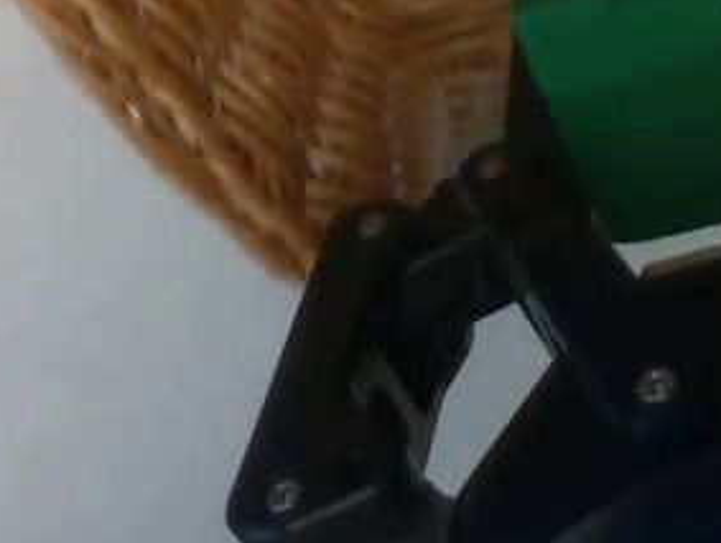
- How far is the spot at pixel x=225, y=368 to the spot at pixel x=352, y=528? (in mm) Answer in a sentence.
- The estimated distance from the spot at pixel x=352, y=528 to the spot at pixel x=225, y=368 is 249 mm.
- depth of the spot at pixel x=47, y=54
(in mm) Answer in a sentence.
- The range from the camera to the spot at pixel x=47, y=54 is 354 mm.
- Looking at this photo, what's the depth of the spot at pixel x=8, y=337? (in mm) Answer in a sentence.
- The camera is separated from the spot at pixel x=8, y=337 by 407 mm.
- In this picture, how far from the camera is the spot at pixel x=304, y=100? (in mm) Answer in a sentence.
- As far as I can tell, the spot at pixel x=304, y=100 is 311 mm from the camera.
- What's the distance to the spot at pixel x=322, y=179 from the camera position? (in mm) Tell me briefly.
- The spot at pixel x=322, y=179 sits 311 mm from the camera.
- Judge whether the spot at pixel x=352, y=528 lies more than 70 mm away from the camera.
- Yes
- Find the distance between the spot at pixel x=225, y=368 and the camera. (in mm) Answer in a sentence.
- From the viewpoint of this photo, the spot at pixel x=225, y=368 is 407 mm away.
